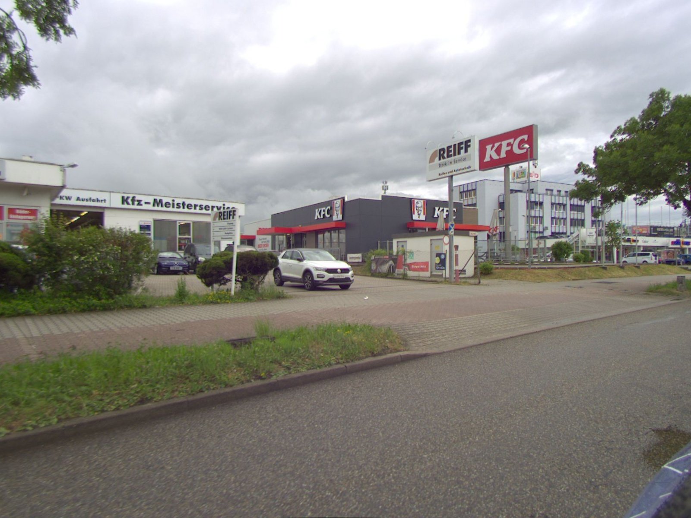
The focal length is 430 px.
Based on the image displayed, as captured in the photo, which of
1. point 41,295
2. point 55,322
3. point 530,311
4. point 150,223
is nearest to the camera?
point 55,322

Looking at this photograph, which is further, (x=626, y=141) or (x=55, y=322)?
(x=626, y=141)

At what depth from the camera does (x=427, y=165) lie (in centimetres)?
2094

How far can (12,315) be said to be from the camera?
328 inches

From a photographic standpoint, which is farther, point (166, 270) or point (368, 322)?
point (166, 270)

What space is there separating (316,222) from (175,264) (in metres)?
20.9

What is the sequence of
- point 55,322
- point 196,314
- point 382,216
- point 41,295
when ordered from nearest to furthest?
point 55,322 → point 196,314 → point 41,295 → point 382,216

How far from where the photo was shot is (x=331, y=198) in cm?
3949

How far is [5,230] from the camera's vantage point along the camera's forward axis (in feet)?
56.7

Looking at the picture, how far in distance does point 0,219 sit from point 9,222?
0.29 metres

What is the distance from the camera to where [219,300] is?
11.2 metres

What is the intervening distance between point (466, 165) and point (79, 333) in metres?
16.4

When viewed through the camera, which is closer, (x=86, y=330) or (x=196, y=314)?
(x=86, y=330)

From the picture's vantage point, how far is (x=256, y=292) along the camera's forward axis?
12.3m

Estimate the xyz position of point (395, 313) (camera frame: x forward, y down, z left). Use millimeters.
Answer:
(9896, 1198, -1152)

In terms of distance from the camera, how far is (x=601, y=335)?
8277 mm

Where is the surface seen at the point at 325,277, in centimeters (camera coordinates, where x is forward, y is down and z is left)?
(1525, 63, 72)

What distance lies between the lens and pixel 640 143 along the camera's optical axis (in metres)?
19.4

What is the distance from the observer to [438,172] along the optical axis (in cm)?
2044

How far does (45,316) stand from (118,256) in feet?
6.44

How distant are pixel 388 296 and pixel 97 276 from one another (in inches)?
314

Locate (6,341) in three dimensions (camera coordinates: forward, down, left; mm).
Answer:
(6267, 1184, 5062)

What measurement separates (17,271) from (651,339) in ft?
40.7
